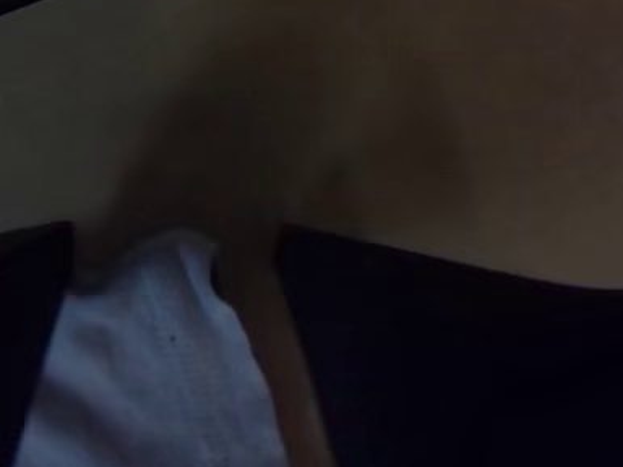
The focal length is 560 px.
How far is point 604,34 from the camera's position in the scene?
0.13 meters

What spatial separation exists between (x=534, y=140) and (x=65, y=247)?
10.7cm

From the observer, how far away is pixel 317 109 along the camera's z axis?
0.395ft

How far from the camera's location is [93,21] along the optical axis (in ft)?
0.39

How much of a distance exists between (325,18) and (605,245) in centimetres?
8.8

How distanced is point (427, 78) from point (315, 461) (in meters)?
0.09

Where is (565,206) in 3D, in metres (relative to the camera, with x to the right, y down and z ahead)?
(0.061, -0.003, 0.124)

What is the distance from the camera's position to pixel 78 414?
11.3 cm

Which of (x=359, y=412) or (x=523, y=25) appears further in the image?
(x=523, y=25)

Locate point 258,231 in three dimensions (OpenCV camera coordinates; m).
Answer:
(-0.011, -0.001, 0.119)

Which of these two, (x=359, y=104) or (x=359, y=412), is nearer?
(x=359, y=412)

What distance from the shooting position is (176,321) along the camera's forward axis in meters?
0.11

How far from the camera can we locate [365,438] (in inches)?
3.74

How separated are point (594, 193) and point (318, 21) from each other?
0.08m

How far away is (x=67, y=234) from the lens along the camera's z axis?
0.11 m

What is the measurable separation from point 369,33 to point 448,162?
3.5cm

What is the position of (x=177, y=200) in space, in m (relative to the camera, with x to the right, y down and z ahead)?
(-0.029, -0.007, 0.118)

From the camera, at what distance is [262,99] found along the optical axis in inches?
4.71

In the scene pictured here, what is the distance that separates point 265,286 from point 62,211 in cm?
4.8

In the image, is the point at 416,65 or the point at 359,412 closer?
the point at 359,412

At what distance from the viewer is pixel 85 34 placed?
4.62 inches
